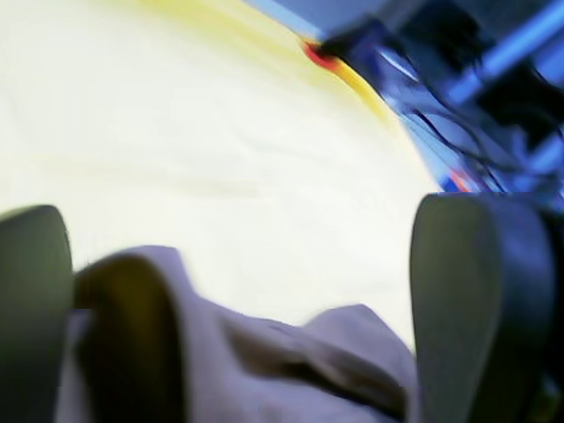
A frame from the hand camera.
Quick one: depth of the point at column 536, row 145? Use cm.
About 131.0 cm

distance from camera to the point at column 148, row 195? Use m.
About 0.359 m

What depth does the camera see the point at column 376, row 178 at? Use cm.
About 62.6 cm

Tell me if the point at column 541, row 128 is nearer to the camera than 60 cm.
Nope

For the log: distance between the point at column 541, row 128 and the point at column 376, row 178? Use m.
About 0.815 m

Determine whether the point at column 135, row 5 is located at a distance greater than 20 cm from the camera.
Yep

